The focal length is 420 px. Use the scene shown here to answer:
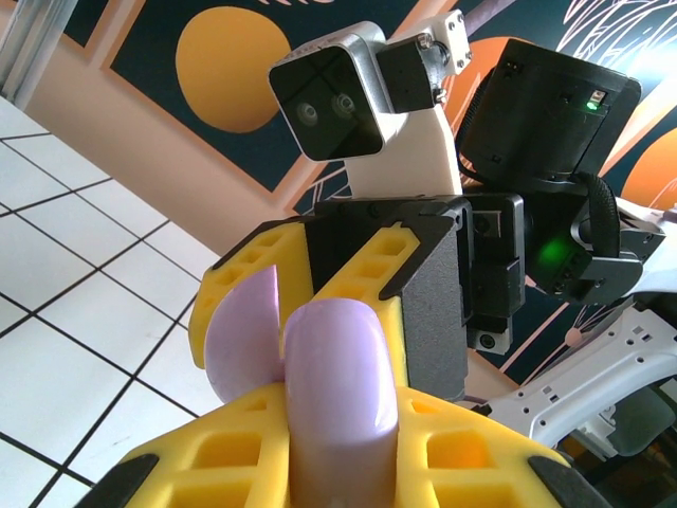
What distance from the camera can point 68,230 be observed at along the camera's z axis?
46.3 centimetres

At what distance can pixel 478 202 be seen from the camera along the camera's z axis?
155 mm

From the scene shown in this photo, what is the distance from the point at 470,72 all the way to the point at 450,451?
2.104 ft

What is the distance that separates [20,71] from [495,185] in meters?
0.723

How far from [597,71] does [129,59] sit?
65.5 centimetres

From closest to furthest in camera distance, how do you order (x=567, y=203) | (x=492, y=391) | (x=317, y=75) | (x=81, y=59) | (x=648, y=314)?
(x=317, y=75), (x=567, y=203), (x=648, y=314), (x=81, y=59), (x=492, y=391)

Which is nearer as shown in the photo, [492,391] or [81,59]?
[81,59]

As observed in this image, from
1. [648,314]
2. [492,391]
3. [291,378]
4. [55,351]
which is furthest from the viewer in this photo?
[492,391]

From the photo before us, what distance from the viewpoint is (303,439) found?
0.218 feet

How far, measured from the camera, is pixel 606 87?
0.593 ft

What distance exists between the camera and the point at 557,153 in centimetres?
19.4

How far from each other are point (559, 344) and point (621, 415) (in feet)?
2.716

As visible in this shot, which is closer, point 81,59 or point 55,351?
point 55,351

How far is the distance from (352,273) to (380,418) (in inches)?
2.31

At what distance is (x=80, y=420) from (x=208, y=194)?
17.27 inches

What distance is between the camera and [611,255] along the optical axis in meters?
0.222

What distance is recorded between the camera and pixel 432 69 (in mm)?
140

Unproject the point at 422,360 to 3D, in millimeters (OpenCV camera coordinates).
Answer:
(24, 29, 116)

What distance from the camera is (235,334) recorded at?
9.5 centimetres

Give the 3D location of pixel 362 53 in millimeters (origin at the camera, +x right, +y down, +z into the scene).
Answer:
(9, -67, 137)

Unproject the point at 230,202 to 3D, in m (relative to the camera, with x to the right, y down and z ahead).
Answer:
(-0.176, -0.089, 0.693)

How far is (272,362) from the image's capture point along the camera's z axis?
0.296ft
